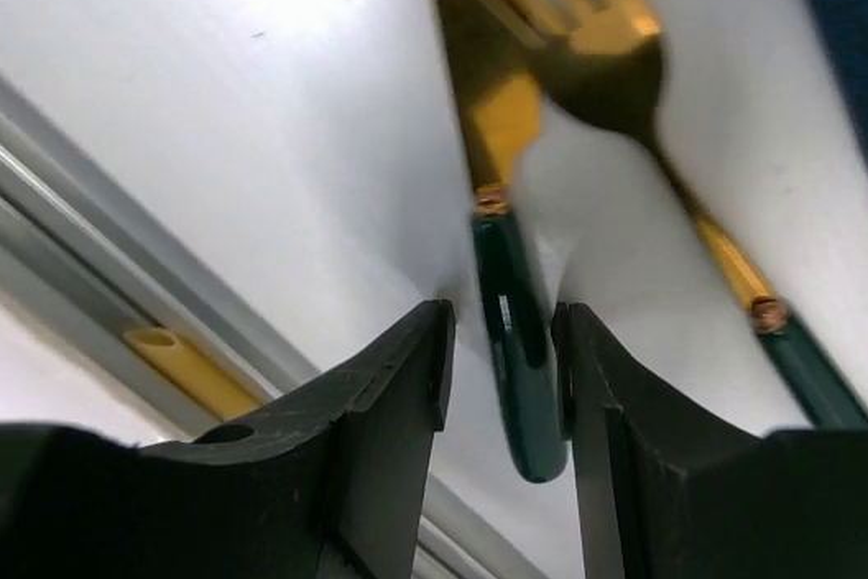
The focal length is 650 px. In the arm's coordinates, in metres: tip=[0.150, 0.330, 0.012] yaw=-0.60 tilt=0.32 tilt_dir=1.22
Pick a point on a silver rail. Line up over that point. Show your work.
Silver rail: pixel (86, 222)
Going straight down, the gripper lands at: (502, 316)
Offset right in the image ~ -0.094 m
Offset up in the image ~ 0.021 m
Image right, in the arm's axes = (cos(yaw), sin(yaw)) = (cos(-0.60), sin(-0.60)) = (0.825, -0.565)
Image up, in the arm's axes = (-sin(yaw), cos(yaw)) = (0.565, 0.825)
Move = offset right * image right + offset up * image up = -0.094 * (0.825, -0.565) + 0.021 * (0.565, 0.825) = (-0.066, 0.070) m
New position = tip + move = (0.150, 0.330) + (-0.066, 0.070) = (0.084, 0.400) m
Distance to move = sqrt((-0.066)**2 + 0.070**2) = 0.096 m
Lined up before moving (within 0.02 m)? 0.096 >= 0.02, so no
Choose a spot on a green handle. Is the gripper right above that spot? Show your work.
Green handle: pixel (517, 338)
Going straight down, the gripper lands at: (502, 316)
Offset right in the image ~ 0.004 m
Offset up in the image ~ -0.001 m
Image right, in the arm's axes = (cos(yaw), sin(yaw)) = (cos(-0.60), sin(-0.60)) = (0.825, -0.565)
Image up, in the arm's axes = (-sin(yaw), cos(yaw)) = (0.565, 0.825)
Move = offset right * image right + offset up * image up = 0.004 * (0.825, -0.565) + (-0.001) * (0.565, 0.825) = (0.003, -0.003) m
New position = tip + move = (0.150, 0.330) + (0.003, -0.003) = (0.153, 0.327) m
Distance to move = sqrt(0.003**2 + (-0.003)**2) = 0.004 m
Lined up (within 0.02 m)? 0.004 < 0.02, so yes
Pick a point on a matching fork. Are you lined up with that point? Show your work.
Matching fork: pixel (604, 74)
Going straight down, the gripper lands at: (502, 316)
Offset right in the image ~ 0.021 m
Offset up in the image ~ 0.058 m
Image right, in the arm's axes = (cos(yaw), sin(yaw)) = (cos(-0.60), sin(-0.60)) = (0.825, -0.565)
Image up, in the arm's axes = (-sin(yaw), cos(yaw)) = (0.565, 0.825)
Move = offset right * image right + offset up * image up = 0.021 * (0.825, -0.565) + 0.058 * (0.565, 0.825) = (0.050, 0.036) m
New position = tip + move = (0.150, 0.330) + (0.050, 0.036) = (0.200, 0.366) m
Distance to move = sqrt(0.050**2 + 0.036**2) = 0.062 m
Lined up (within 0.02 m)? 0.062 >= 0.02, so no
